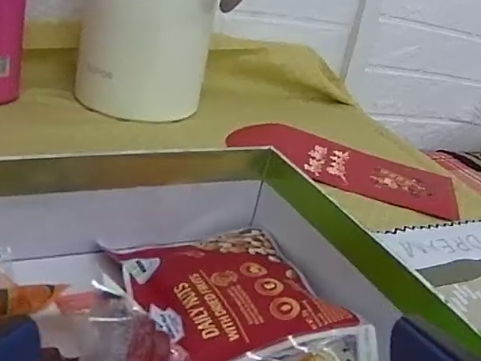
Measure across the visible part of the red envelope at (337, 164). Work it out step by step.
Physical size: about 22.9 cm
Endpoints: (233, 131), (457, 204)
Apparent size = sqrt((457 - 233)^2 + (204 - 131)^2) = 236 px
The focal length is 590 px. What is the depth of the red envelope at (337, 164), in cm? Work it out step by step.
Depth = focal length * physical size / apparent size = 590 * 22.9 / 236 = 57.2 cm
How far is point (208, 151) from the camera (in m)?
0.36
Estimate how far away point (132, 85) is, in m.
0.55
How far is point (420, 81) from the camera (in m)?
0.87
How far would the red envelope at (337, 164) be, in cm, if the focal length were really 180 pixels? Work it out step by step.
Depth = focal length * physical size / apparent size = 180 * 22.9 / 236 = 17.5 cm
